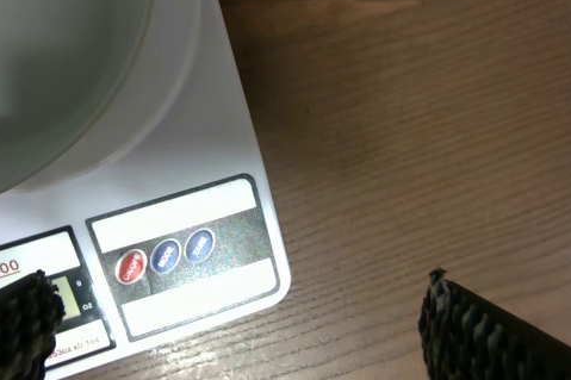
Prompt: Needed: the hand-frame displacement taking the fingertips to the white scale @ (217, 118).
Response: 0.4 inches to the left; 0.8 inches up; 3.0 inches forward.

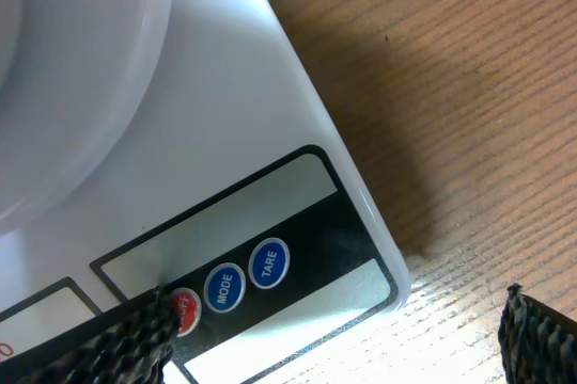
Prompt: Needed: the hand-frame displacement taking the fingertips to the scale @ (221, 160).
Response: 1.2 inches to the left; 1.6 inches up; 0.5 inches forward.

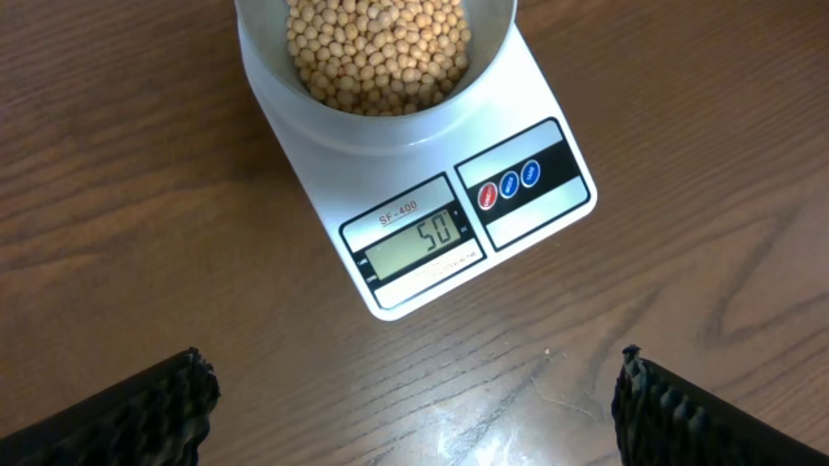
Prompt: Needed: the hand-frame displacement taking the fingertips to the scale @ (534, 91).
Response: 2.7 inches to the right; 1.5 inches up; 7.2 inches forward.

